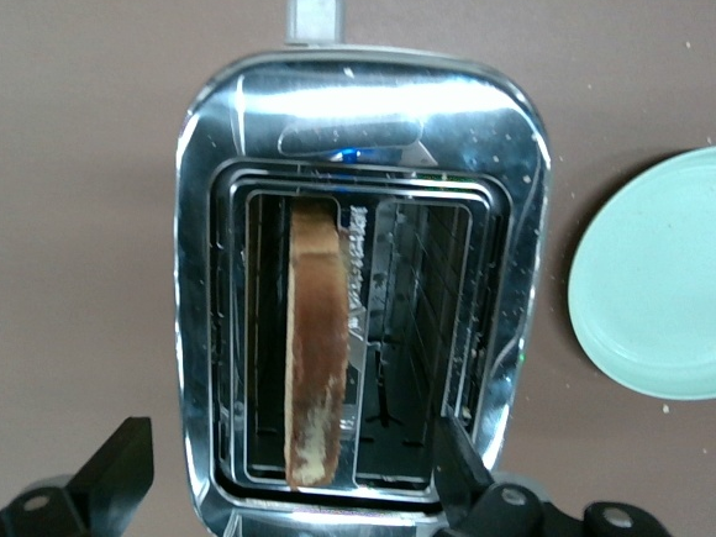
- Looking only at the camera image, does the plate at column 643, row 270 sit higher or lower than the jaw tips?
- higher
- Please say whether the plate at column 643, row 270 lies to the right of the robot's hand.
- yes
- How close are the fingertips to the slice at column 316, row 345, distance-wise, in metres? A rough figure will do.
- 0.03 m
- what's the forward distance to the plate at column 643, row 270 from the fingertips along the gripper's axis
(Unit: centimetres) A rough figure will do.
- 21 cm
